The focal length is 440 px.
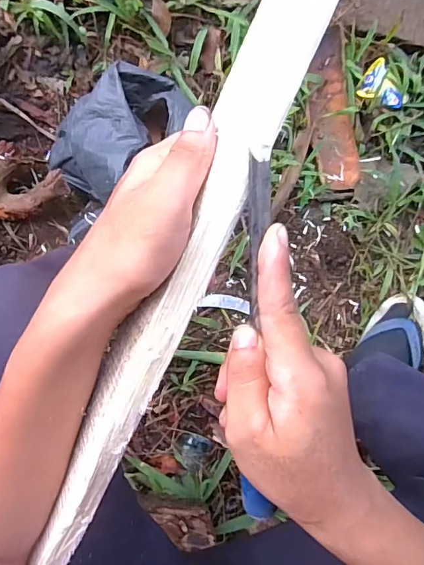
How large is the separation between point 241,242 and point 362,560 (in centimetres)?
56.5

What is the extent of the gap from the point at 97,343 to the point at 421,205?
0.798 meters

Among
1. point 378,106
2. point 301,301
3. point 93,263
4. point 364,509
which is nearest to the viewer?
point 93,263

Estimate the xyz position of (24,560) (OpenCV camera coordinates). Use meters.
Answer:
(-0.133, 0.197, 0.281)

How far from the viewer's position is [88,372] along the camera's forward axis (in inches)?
10.01

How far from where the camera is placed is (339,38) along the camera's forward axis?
86.3 centimetres

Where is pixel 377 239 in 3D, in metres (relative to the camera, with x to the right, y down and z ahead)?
(0.292, -0.071, 0.846)

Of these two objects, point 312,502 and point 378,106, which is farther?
point 378,106

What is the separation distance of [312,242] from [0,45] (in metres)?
0.685

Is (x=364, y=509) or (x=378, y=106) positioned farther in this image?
(x=378, y=106)

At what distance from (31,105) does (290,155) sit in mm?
482

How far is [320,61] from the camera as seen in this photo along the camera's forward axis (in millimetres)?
882

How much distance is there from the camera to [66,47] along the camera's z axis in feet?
2.729

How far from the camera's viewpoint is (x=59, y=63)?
0.829 meters

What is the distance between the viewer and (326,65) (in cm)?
88.3

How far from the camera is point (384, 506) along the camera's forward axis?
247mm

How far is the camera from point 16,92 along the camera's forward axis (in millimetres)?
808

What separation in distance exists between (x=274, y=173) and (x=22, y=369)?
0.691 metres

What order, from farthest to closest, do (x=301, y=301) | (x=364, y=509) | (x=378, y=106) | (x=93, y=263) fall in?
(x=378, y=106), (x=301, y=301), (x=364, y=509), (x=93, y=263)

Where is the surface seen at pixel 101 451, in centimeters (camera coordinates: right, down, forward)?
(-6.8, 10.3, 25.2)

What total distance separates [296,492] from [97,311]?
0.137 meters

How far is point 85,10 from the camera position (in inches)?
30.97
